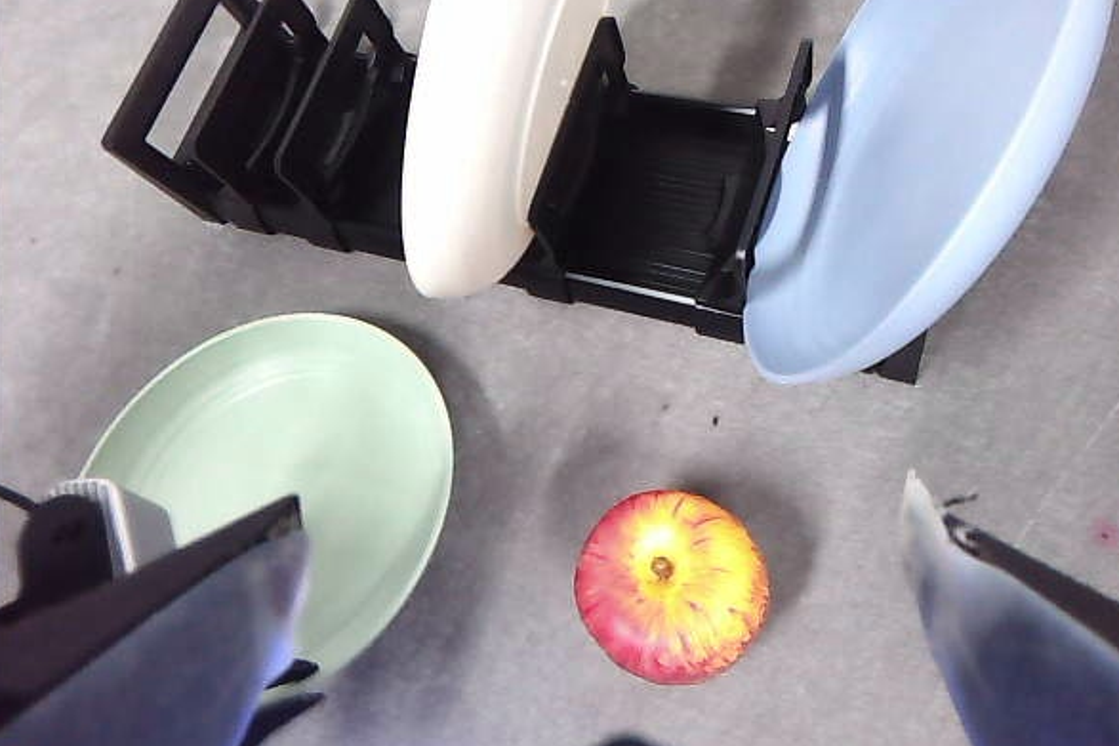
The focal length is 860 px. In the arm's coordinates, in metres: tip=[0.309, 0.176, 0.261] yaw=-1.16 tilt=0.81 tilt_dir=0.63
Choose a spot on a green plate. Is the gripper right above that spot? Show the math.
Green plate: at (317, 409)
Where the gripper would land: (728, 643)
Error right in the image ≈ -0.207 m
Error up in the image ≈ 0.120 m
Image right, in the arm's axes = (cos(yaw), sin(yaw)) = (cos(-1.16), sin(-1.16)) = (0.399, -0.917)
Image up, in the arm's axes = (-sin(yaw), cos(yaw)) = (0.917, 0.399)
Move = error right × image right + error up × image up = -0.207 × (0.399, -0.917) + 0.120 × (0.917, 0.399) = (0.027, 0.238) m
New position = tip + move = (0.309, 0.176) + (0.027, 0.238) = (0.336, 0.414) m
Distance to move = √(0.027² + 0.238²) = 0.240 m
Lined up (within 0.02 m)? 0.240 ≥ 0.02, so no
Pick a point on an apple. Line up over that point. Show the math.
Apple: at (671, 575)
Where the gripper would land: (728, 643)
Error right in the image ≈ -0.018 m
Error up in the image ≈ 0.023 m
Image right, in the arm's axes = (cos(yaw), sin(yaw)) = (cos(-1.16), sin(-1.16)) = (0.399, -0.917)
Image up, in the arm's axes = (-sin(yaw), cos(yaw)) = (0.917, 0.399)
Move = error right × image right + error up × image up = -0.018 × (0.399, -0.917) + 0.023 × (0.917, 0.399) = (0.014, 0.026) m
New position = tip + move = (0.309, 0.176) + (0.014, 0.026) = (0.323, 0.202) m
Distance to move = √(0.014² + 0.026²) = 0.030 m
Lined up already (within 0.02 m)? 0.030 ≥ 0.02, so no
